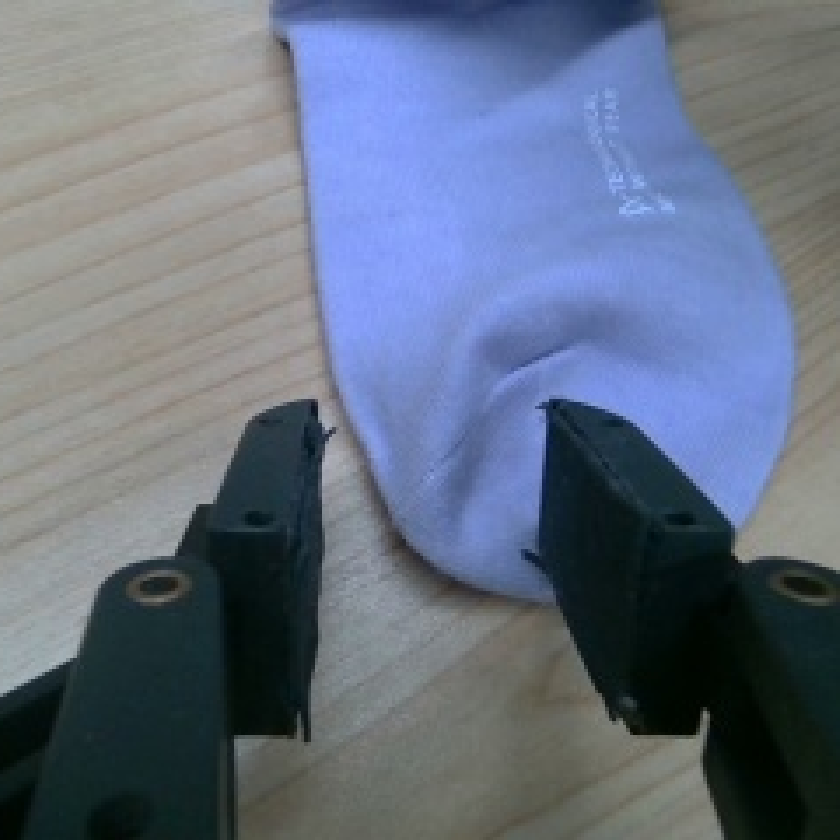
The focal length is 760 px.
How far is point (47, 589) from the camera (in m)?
0.112
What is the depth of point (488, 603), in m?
0.111
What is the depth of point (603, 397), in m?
0.109
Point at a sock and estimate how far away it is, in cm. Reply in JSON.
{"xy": [540, 257], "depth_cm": 11.8}
